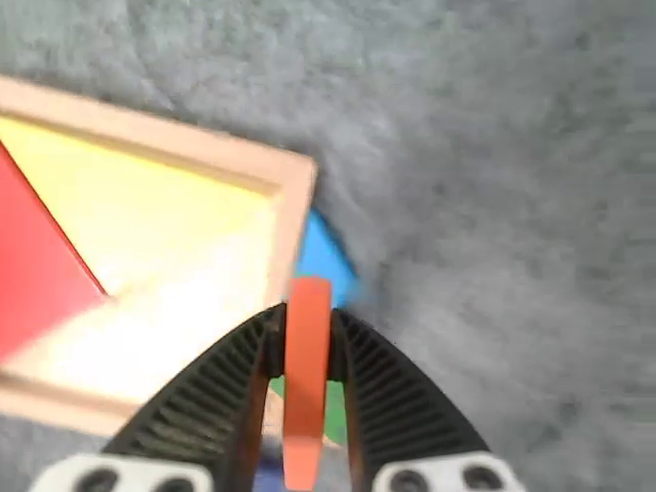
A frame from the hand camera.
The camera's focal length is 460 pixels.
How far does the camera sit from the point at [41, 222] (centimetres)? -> 16.2 centimetres
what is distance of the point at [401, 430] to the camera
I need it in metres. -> 0.086 metres
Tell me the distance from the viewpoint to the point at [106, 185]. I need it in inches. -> 6.5 inches
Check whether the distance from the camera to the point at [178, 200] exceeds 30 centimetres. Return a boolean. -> false
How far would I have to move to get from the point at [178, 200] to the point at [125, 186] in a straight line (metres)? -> 0.018 metres
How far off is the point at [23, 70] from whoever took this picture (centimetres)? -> 15.9 centimetres
